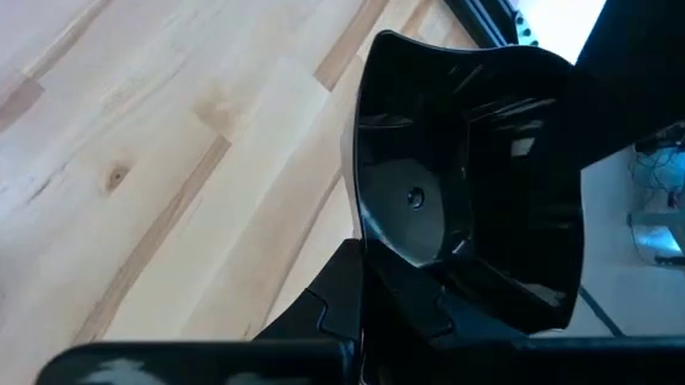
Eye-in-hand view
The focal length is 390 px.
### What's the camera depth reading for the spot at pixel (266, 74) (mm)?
320

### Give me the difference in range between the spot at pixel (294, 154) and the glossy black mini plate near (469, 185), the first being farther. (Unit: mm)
178

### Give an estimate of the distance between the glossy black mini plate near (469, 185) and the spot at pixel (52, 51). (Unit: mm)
255

